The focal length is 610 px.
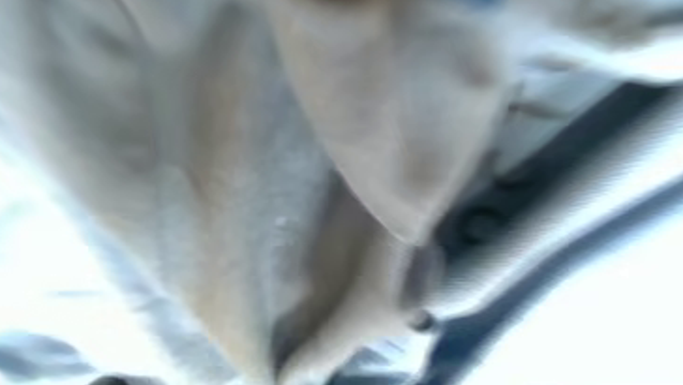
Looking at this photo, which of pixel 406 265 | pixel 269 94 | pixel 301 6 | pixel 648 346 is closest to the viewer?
pixel 301 6

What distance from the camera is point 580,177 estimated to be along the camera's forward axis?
150 millimetres

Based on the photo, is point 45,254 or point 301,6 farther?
point 45,254

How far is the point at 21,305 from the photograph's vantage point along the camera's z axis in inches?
7.87

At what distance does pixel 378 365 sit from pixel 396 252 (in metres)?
0.048

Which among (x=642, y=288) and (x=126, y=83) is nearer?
(x=126, y=83)

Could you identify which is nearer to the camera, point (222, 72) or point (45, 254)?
point (222, 72)

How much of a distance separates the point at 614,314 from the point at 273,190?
10.7 cm

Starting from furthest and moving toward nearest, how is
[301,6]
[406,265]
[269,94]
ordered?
[406,265]
[269,94]
[301,6]

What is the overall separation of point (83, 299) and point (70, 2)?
0.103 m

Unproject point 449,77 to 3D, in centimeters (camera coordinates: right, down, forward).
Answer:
(2.4, -2.5, 13.4)

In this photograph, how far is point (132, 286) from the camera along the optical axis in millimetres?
187

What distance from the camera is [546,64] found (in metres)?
0.132

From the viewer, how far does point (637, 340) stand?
7.33 inches

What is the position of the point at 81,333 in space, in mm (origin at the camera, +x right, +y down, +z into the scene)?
(-89, 48, 207)

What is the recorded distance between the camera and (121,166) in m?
0.157

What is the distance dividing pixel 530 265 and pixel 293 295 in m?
0.068

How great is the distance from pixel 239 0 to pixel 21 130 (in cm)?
6.7

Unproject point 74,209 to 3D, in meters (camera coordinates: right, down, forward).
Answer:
(-0.074, 0.005, 0.167)

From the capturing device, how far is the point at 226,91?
14.4 centimetres

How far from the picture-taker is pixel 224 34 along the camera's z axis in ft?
0.444

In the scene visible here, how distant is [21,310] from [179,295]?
0.207 feet

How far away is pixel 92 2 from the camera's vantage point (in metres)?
0.131
